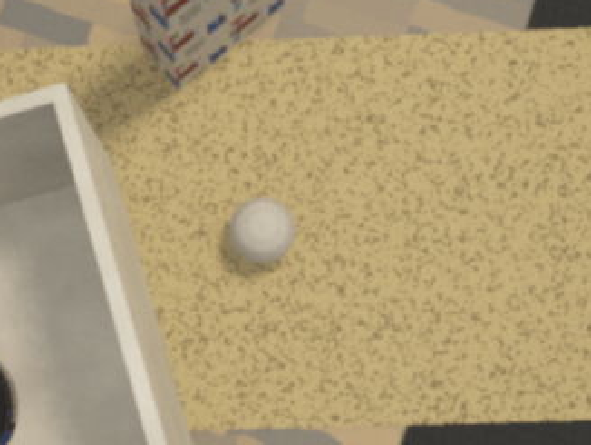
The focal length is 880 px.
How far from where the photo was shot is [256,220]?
54.8 centimetres

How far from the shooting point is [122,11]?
61.1cm

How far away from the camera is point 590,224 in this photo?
1.987 feet

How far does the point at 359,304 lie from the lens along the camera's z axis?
586 mm

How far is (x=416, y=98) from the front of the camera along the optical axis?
612 millimetres

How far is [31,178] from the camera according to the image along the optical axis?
1.765 feet

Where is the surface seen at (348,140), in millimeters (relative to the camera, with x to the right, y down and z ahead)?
(36, -56, 604)

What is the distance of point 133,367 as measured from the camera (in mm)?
403

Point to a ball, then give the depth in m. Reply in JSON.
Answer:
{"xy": [261, 229], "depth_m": 0.547}

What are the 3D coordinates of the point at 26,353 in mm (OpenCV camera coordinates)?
(-176, 86, 563)

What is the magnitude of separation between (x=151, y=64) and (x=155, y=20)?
0.104 metres

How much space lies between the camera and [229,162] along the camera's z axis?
0.596 m
